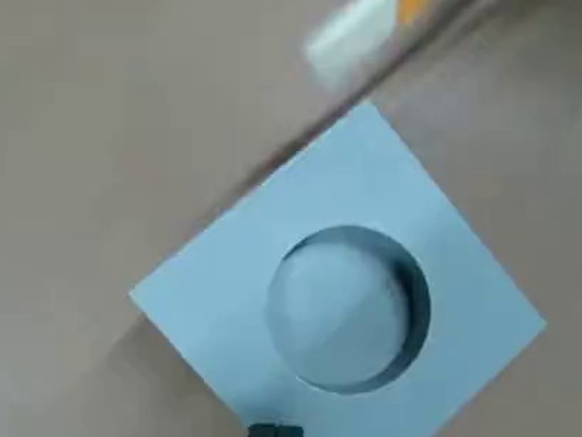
[request] Please compute the straight-line distance between the spot at (329, 121) and the spot at (108, 308). Answer in centimetres. Roughly is fine. Tell me briefly.
[reply] About 12 cm, straight-line.
[request] Distance from camera to the spot at (329, 121): does it exceed 50 cm? Return a boolean.
[reply] False
[request] Say how far the spot at (92, 301) is from the spot at (490, 120). Answer in centimetres. Roughly is fine. Tell me briefly.
[reply] Approximately 19 cm.
[request] Which has more distance from the camera: the spot at (108, 308) or the spot at (285, 347)? Answer in a sentence.
[reply] It would be the spot at (108, 308).
[request] Camera distance of the spot at (268, 199), in centimetres? Roughly is fine. Tell me briefly.
[reply] About 16 cm from the camera.
[request] Please estimate how far the spot at (170, 43) lies from the spot at (268, 199). Answer in centimetres. Roughly is fine. Answer in a sentence.
[reply] They're about 12 cm apart.
[request] please estimate depth for the spot at (92, 301)
Answer in centimetres. Roughly is fine. Tell me briefly.
[reply] Close to 23 cm.
